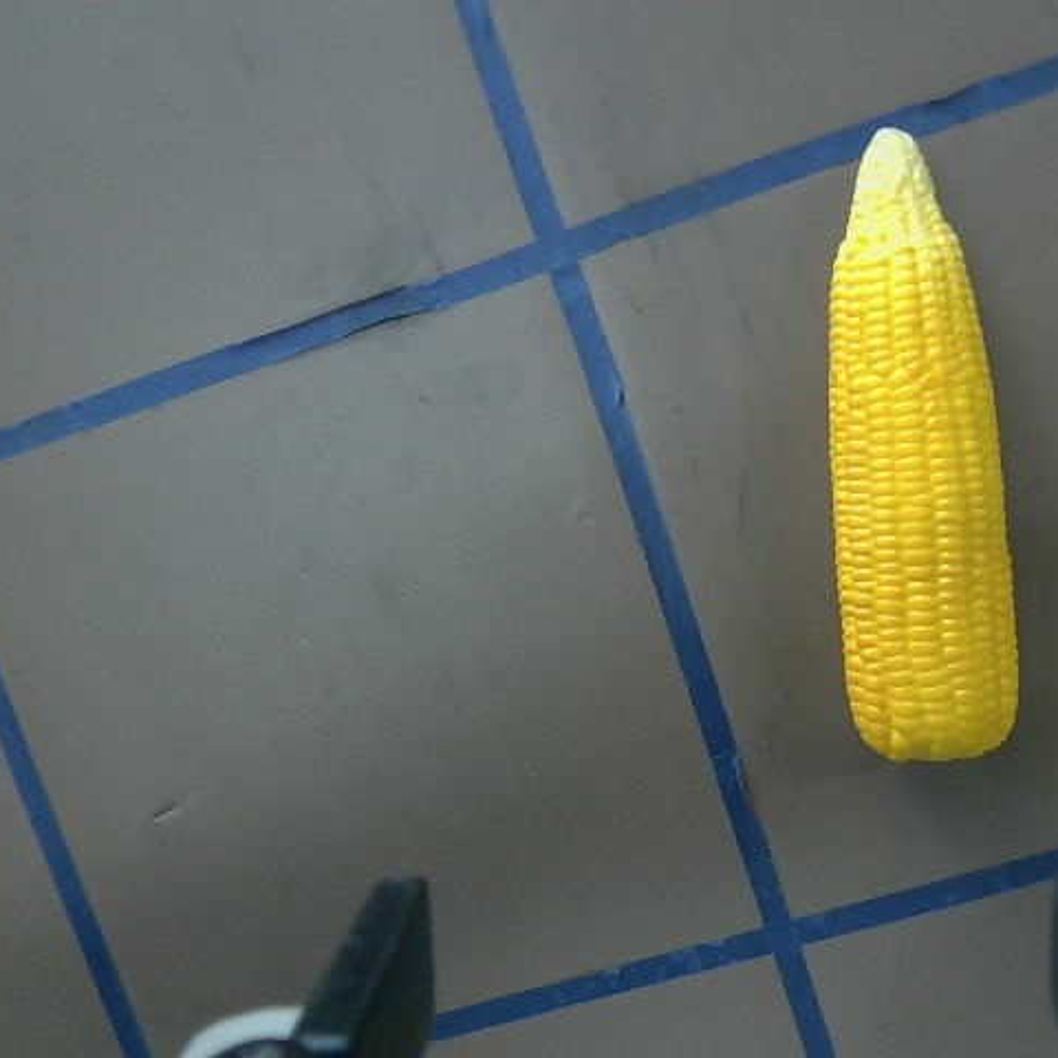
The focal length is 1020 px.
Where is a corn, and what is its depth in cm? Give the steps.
Position in the image: (915, 446)
Edges: (892, 130), (937, 759)
Size in the image = sqrt((937 - 892)^2 + (759 - 130)^2) = 631 px
Actual size ≈ 18.1 cm
Distance = focal length * actual size / size in the image = 1020 * 18.1 / 631 = 29.3 cm
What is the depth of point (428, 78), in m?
0.322
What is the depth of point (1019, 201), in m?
0.313
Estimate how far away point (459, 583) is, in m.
0.341
